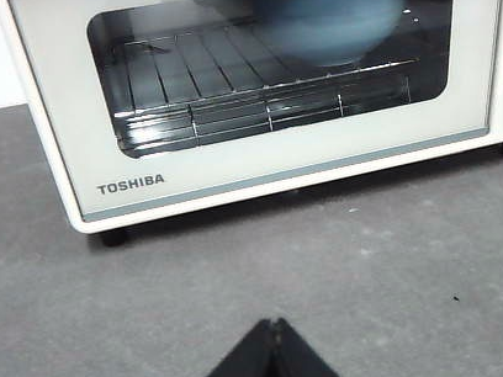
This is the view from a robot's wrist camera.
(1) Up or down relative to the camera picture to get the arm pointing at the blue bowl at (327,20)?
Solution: Up.
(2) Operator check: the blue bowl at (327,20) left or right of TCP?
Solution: Right.
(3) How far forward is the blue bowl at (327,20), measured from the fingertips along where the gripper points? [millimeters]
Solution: 260mm.
